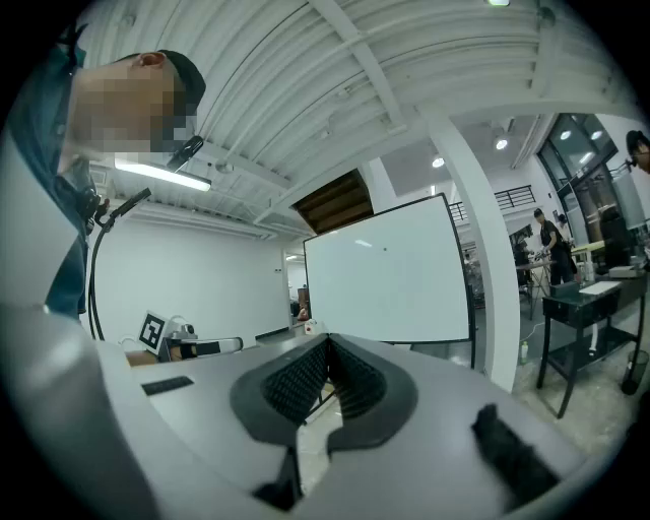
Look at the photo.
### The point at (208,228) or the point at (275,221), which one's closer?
The point at (208,228)

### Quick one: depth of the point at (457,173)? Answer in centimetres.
About 97 centimetres

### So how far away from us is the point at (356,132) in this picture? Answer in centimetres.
About 141 centimetres

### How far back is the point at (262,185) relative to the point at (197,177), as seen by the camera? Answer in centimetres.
About 79 centimetres

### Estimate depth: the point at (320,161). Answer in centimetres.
About 179 centimetres

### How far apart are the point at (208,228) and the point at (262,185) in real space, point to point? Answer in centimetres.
About 143 centimetres

